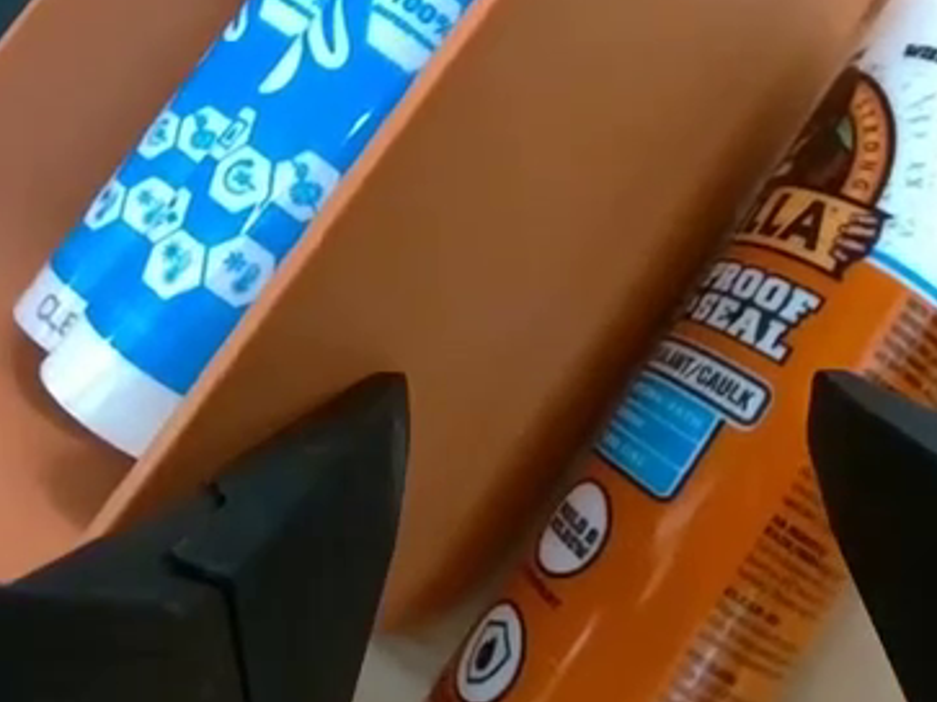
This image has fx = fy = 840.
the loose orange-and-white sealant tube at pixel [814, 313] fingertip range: 4.8 cm
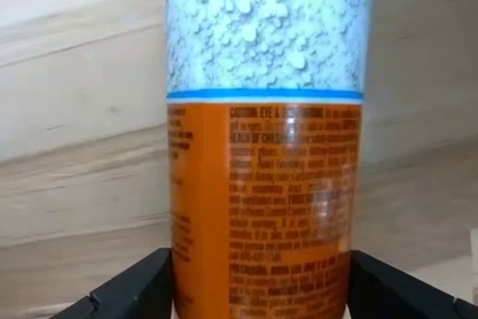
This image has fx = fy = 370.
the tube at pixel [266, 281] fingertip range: 2.8 cm
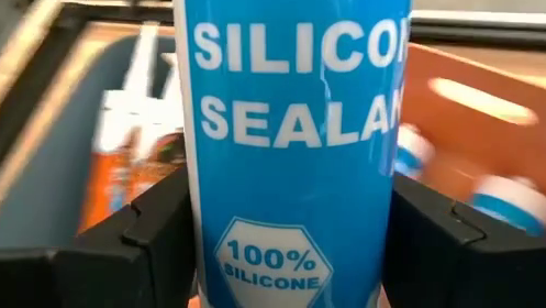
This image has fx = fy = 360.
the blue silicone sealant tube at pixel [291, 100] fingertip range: 5.5 cm
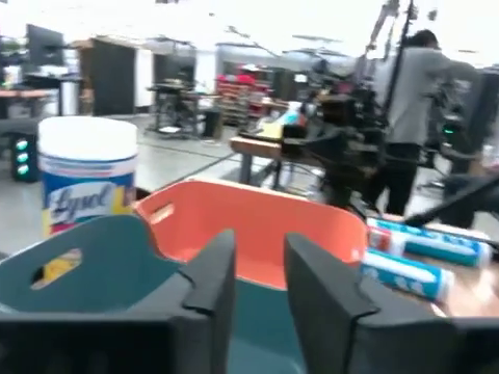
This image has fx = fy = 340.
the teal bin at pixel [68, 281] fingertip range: 29.3 cm
